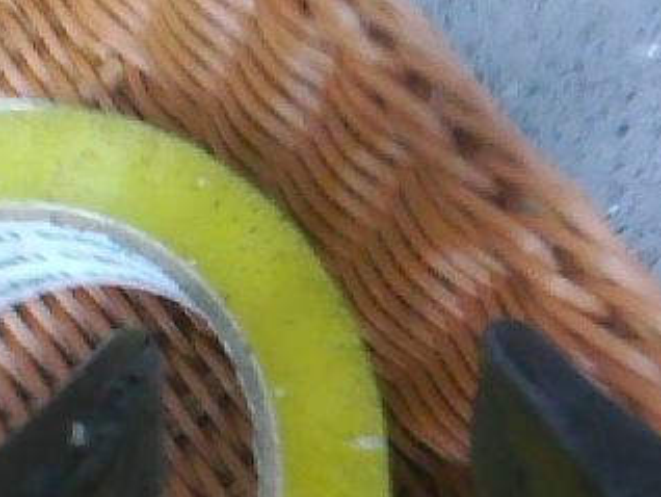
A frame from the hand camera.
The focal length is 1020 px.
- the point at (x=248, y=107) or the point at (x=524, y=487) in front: point at (x=524, y=487)
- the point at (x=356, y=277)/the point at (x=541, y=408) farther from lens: point at (x=356, y=277)
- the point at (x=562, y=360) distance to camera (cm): 10.7
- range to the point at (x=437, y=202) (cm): 15.8
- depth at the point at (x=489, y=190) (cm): 15.1
